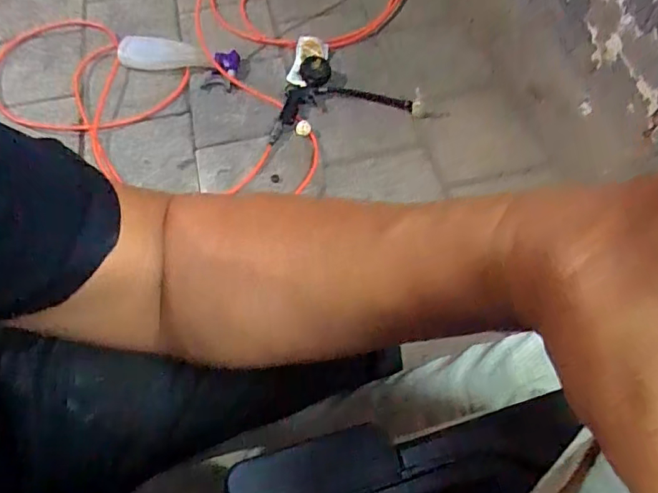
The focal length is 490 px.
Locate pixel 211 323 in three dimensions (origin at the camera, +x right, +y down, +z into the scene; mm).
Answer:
(-58, 38, 243)

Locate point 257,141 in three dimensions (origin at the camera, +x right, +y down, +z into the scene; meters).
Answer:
(-0.162, -0.241, 1.120)

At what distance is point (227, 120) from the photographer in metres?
1.158

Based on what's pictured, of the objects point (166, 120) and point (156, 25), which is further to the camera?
point (156, 25)

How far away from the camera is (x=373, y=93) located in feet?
3.715

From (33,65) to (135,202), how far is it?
51.03 inches

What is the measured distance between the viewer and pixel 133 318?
0.823ft

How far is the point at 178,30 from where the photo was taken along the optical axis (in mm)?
1361

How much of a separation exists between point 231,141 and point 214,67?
0.674 feet

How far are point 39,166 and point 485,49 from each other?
4.428ft

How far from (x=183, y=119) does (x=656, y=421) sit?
1.182 m

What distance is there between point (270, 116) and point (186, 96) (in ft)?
0.785

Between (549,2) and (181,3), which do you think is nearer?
(549,2)

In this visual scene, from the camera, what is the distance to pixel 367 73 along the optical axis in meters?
1.170

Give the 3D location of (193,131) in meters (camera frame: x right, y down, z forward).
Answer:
(-0.320, -0.271, 1.153)

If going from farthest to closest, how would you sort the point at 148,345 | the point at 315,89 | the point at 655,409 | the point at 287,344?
the point at 315,89
the point at 148,345
the point at 287,344
the point at 655,409

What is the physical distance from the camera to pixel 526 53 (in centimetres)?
127.8

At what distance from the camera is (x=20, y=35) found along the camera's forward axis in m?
1.244

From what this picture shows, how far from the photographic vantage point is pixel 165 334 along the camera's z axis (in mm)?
257

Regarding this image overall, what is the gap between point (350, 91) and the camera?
3.760 ft

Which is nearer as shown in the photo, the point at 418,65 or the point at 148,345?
the point at 148,345

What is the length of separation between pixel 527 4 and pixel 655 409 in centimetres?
133.9

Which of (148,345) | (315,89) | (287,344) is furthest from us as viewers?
(315,89)
